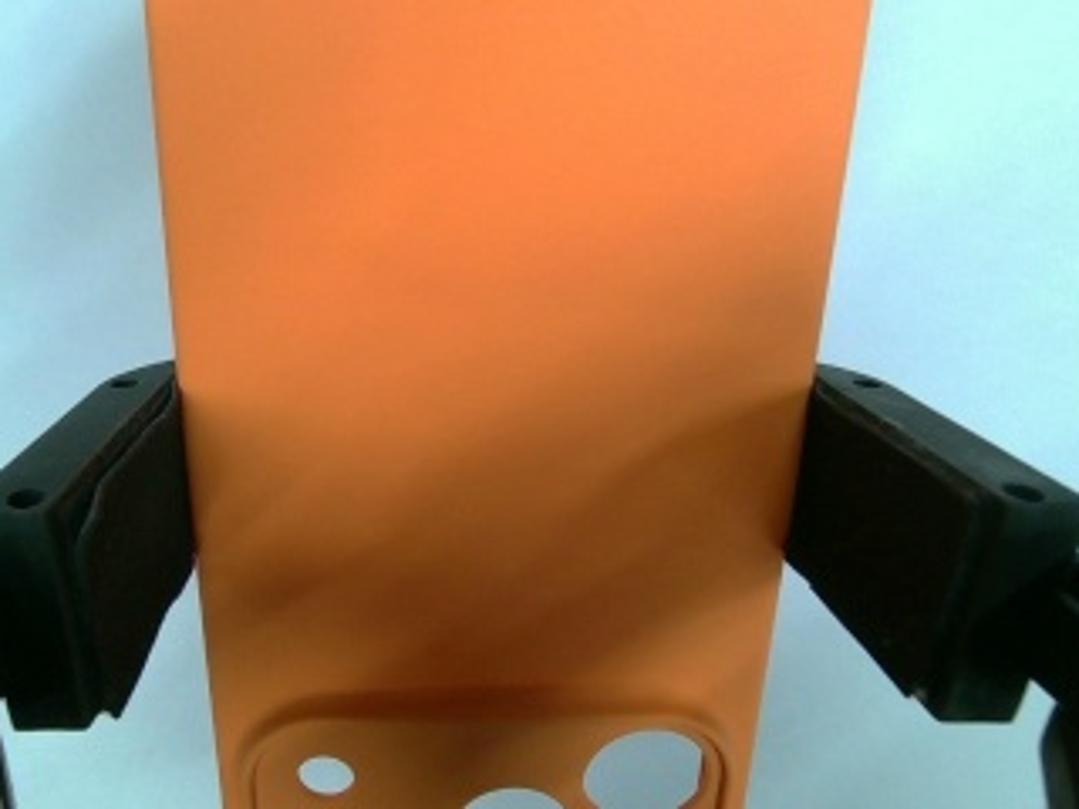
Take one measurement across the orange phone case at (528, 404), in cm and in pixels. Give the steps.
Actual size ~ 6.8 cm
Endpoints: (187, 404), (800, 404)
Size in pixels = 800 - 187 = 613 px
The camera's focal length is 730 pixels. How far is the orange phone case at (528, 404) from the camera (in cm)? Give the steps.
Distance from the camera = focal length * actual size / size in pixels = 730 * 6.8 / 613 = 8.1 cm
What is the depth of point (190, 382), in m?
0.080
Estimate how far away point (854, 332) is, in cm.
15.3
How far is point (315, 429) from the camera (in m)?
0.081
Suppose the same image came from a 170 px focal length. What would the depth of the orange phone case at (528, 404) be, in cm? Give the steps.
Distance from the camera = focal length * actual size / size in pixels = 170 * 6.8 / 613 = 1.9 cm
